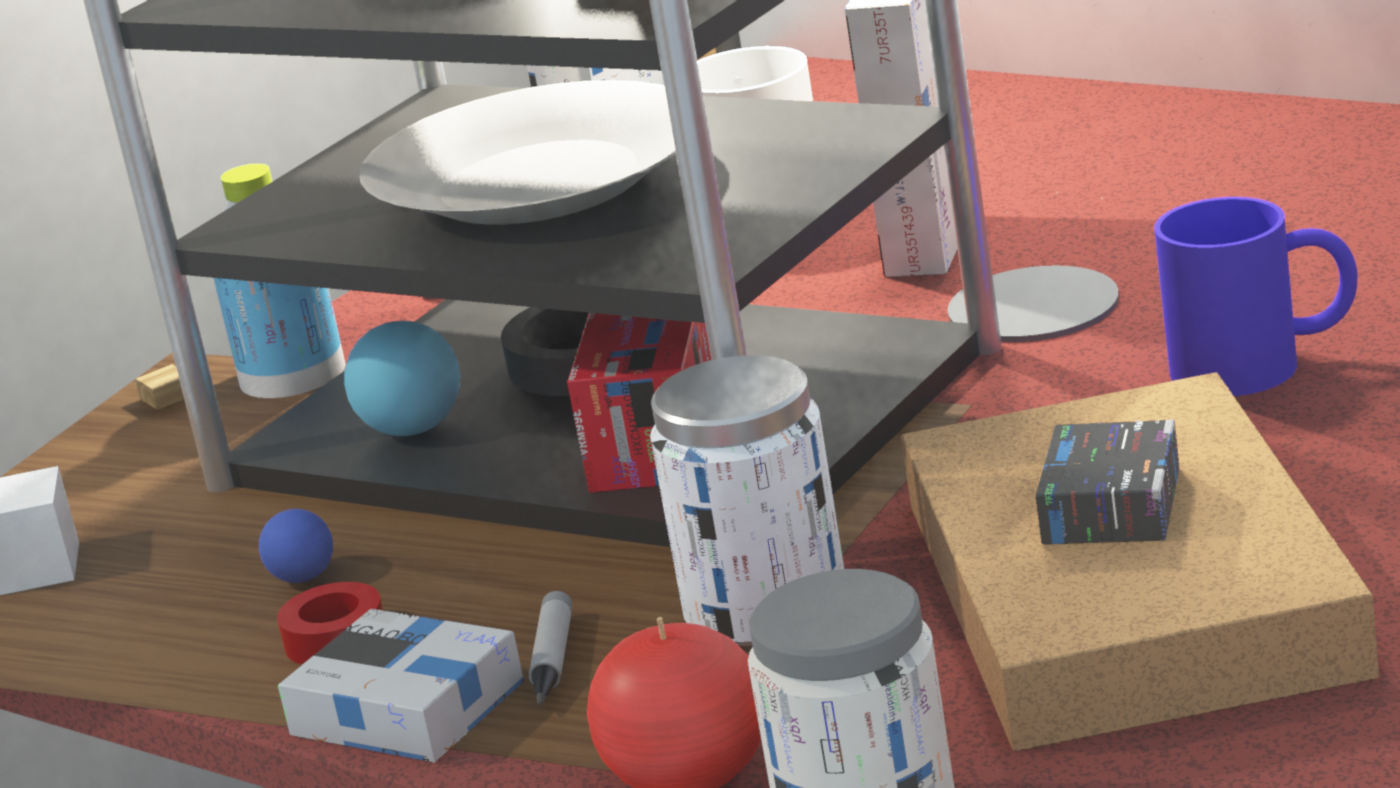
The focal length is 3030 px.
Given 1.1 m, is the mug seen at 1239,291 nearer the camera than that? Return a boolean.
false
please estimate depth for point 1079,681
1.4 m
What is the true 3D distance from the block seen at 160,387 to the ball seen at 296,545?
0.3 m
Please identify which of the ball seen at 296,545 and the block seen at 160,387 is nearest the camera.
the ball
For this image, determine the depth of point 372,594.
1.6 m
How far is it from point 470,599 over to the mug seen at 1239,291?
0.4 m
Depth estimate for point 470,599, please.
1.6 m
